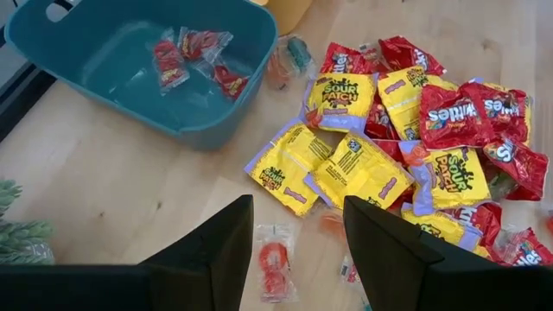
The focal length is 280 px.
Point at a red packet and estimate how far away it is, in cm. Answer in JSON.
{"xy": [403, 55], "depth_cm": 33.5}
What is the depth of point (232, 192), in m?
0.274
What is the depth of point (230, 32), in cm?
29.3
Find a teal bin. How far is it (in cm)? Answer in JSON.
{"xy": [91, 47], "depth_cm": 30.0}
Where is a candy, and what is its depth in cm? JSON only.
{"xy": [446, 169], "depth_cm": 26.7}
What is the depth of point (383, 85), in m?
0.296
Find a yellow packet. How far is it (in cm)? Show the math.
Location: (295, 152)
Edge pixels: (272, 193), (320, 141)
Apparent size = √((320 − 272)² + (193 − 141)²) = 71 px
Real size ≈ 7.3 cm
Depth = focal length × real size / apparent size = 280 × 7.3 / 71 = 28.8 cm
